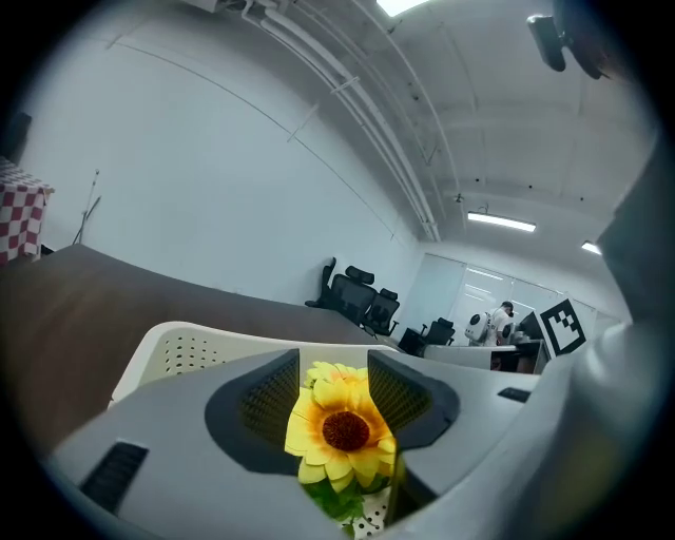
the surface at 397,203 distance from the surface at 248,253: 2.7m
the surface at 397,203 z-depth: 2.9m
the surface at 316,137 range from camera: 1.5m
depth reading for the surface at 392,143: 1.6m
line length the surface at 316,137 to the surface at 361,278: 1.7m
camera depth of the surface at 366,227: 2.5m
